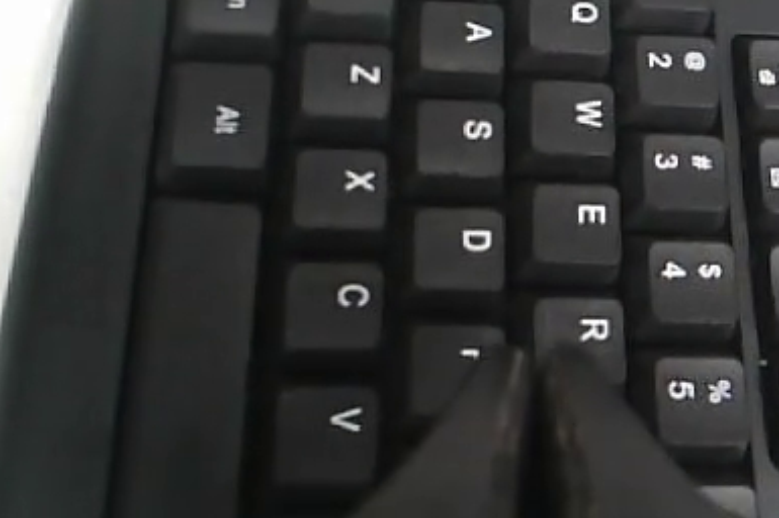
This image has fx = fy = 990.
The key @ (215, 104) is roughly 16 mm across.
